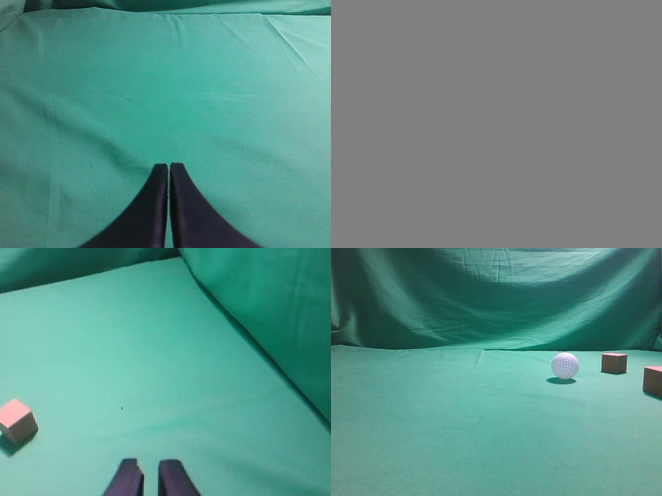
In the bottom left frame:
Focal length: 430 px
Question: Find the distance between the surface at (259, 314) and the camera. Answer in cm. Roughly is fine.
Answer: 52 centimetres

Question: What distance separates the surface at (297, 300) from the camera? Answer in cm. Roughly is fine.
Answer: 44 centimetres

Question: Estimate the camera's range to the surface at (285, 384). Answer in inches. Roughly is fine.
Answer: 19 inches

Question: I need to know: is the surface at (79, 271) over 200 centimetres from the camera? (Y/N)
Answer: N

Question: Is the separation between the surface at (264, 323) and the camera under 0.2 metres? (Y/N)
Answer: N

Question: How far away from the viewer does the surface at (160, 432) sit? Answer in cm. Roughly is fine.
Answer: 46 centimetres

